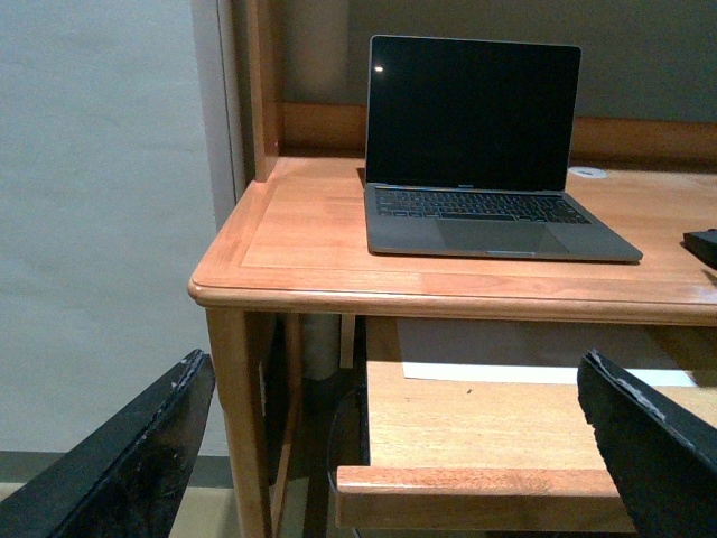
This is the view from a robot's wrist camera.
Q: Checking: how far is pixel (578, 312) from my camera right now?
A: Approximately 380 mm
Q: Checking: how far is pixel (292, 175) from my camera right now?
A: Approximately 626 mm
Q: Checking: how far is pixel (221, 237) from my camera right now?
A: Approximately 467 mm
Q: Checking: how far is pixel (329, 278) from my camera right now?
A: Approximately 403 mm
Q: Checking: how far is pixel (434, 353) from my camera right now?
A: Approximately 407 mm
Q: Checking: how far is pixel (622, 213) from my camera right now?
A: Approximately 579 mm
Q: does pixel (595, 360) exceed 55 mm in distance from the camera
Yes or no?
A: Yes
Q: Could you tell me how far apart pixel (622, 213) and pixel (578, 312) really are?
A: Approximately 276 mm
